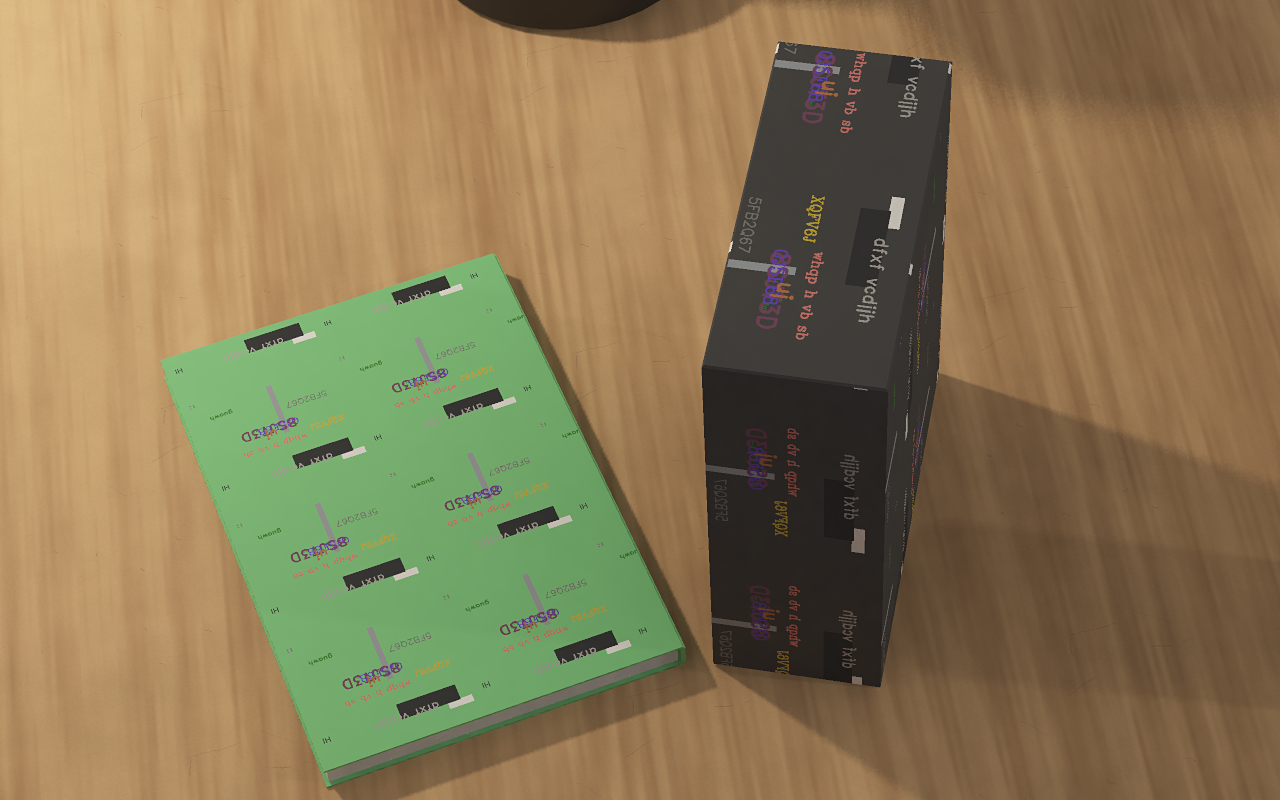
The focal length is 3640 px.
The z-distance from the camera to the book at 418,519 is 1.43 m.
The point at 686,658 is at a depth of 1.40 m.
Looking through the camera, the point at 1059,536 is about 1.43 m away.
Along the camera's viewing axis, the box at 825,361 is 1.25 m out.
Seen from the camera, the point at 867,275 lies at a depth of 1.27 m.
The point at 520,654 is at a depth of 1.39 m.
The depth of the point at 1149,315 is 1.50 m.
